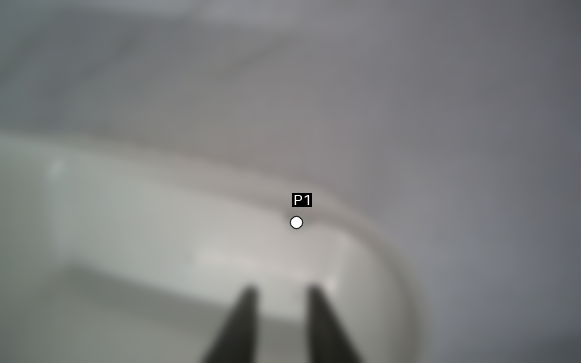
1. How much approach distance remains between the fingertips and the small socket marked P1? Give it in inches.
1.7 inches
